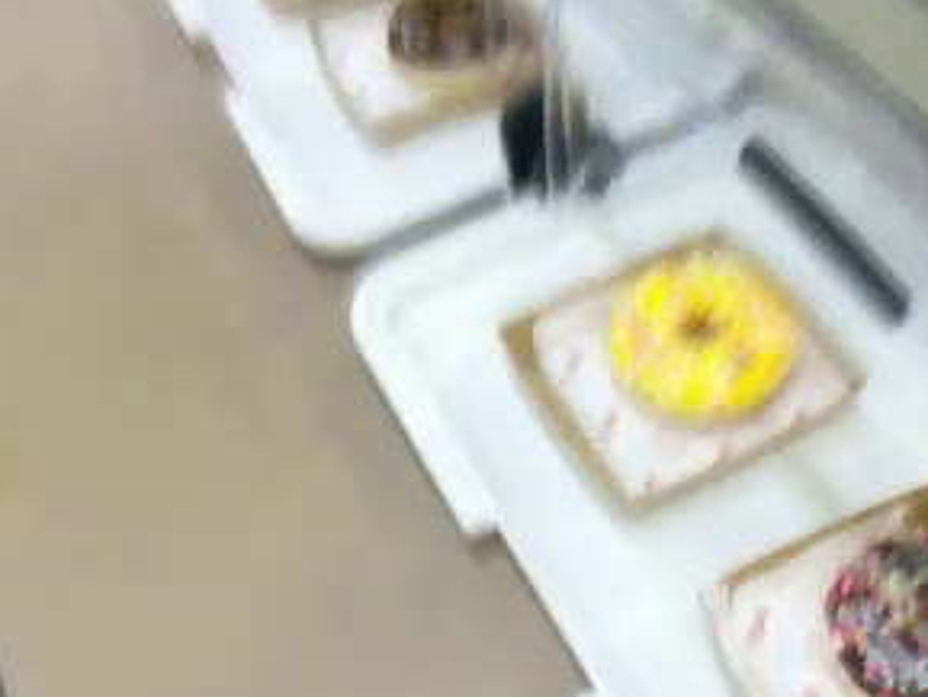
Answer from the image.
**In this picture, how far from the camera is the yellow donut? In cm, please. A rough figure will do. Just the number.**
58

**Does the yellow donut measure wider than 20 cm across?**
No

